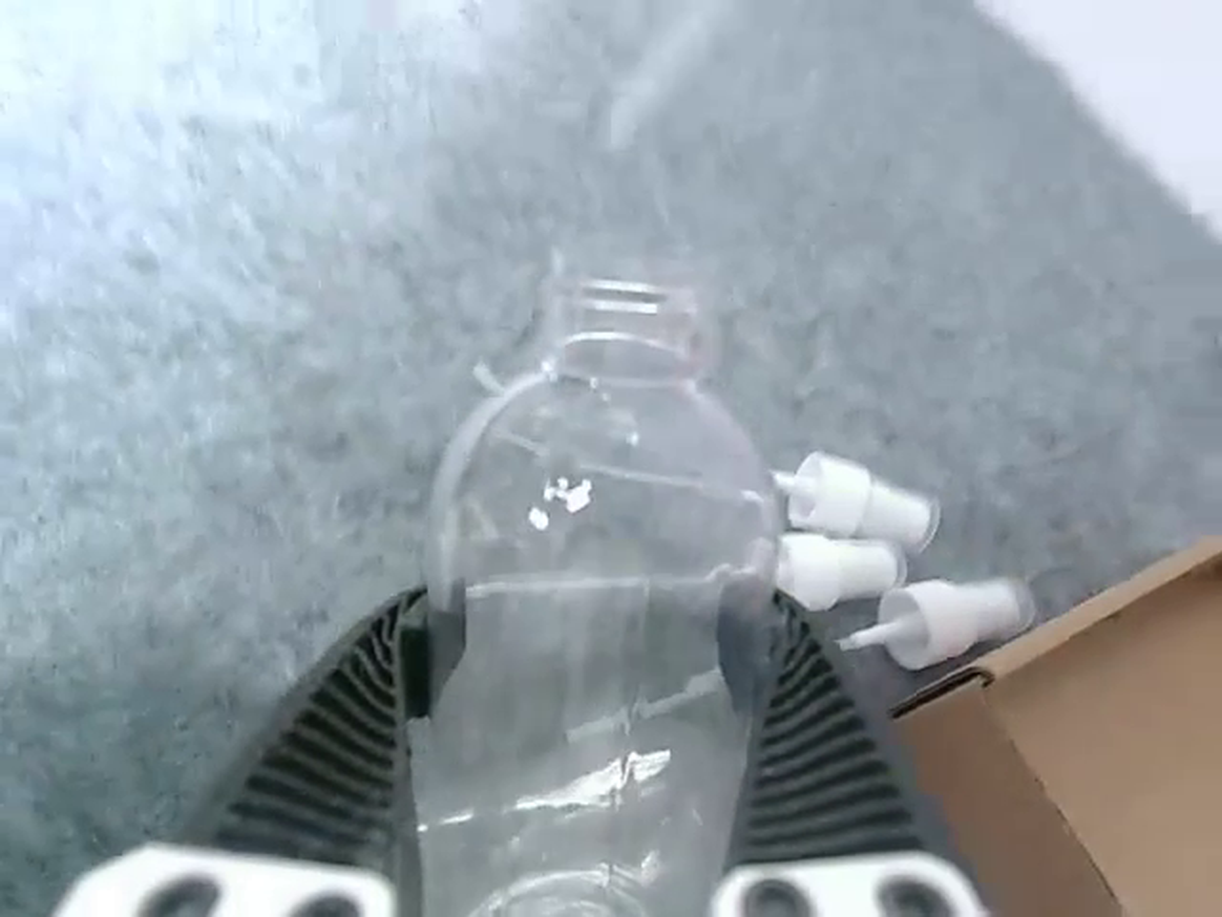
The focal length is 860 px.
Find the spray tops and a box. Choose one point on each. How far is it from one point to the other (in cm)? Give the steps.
Spray tops: pixel (856, 545), depth: about 25.9 cm
Box: pixel (1117, 726), depth: about 25.6 cm
Gap across the image: about 9.3 cm
Depth gap = 25.9 - 25.6 = 0.3 cm
Distance = sqrt(gap across the image^2 + depth gap^2) = sqrt(9.3^2 + 0.3^2) = 9.3 cm
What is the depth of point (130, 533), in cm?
22.0
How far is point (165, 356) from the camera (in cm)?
24.6
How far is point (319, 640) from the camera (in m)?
0.22
